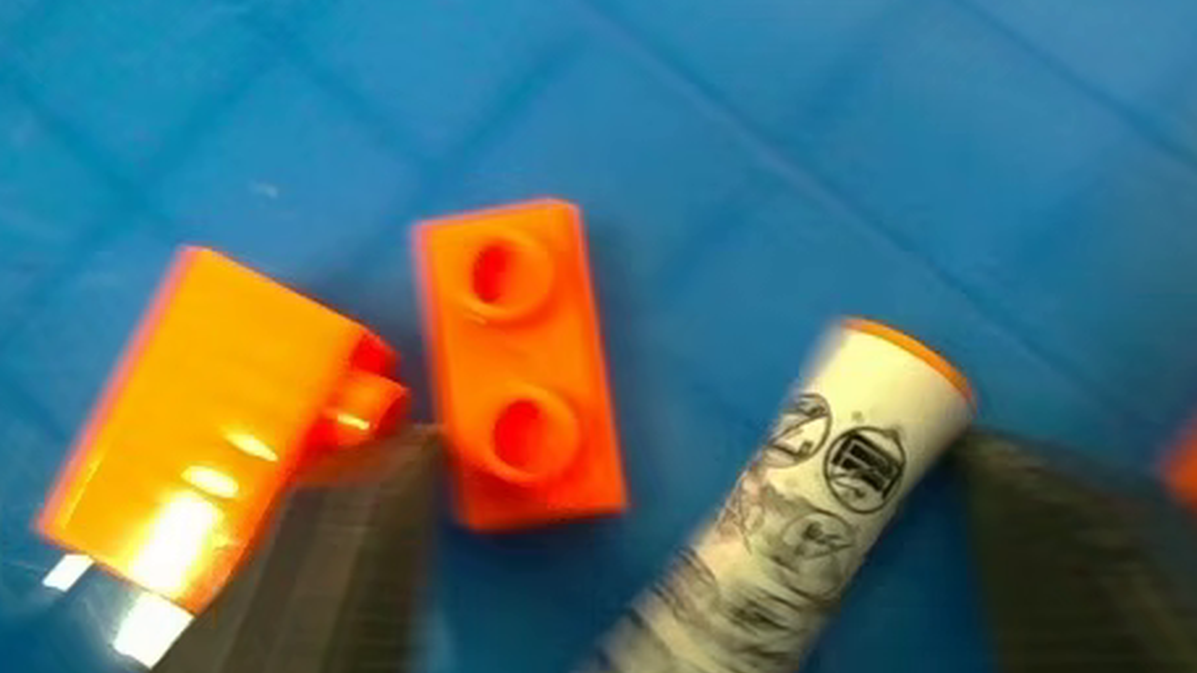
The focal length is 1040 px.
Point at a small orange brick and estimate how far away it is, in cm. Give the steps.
Position in the image: (525, 365)
Opposite edges: (494, 207), (542, 522)
Apparent size = √((542 − 494)² + (522 − 207)²) = 319 px
Real size ≈ 3.4 cm
Depth = focal length × real size / apparent size = 1040 × 3.4 / 319 = 11.1 cm
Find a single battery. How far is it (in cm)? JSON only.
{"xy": [760, 566], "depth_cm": 9.8}
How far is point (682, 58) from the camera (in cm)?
12.7
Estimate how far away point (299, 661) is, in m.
0.066
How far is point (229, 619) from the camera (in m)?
0.070
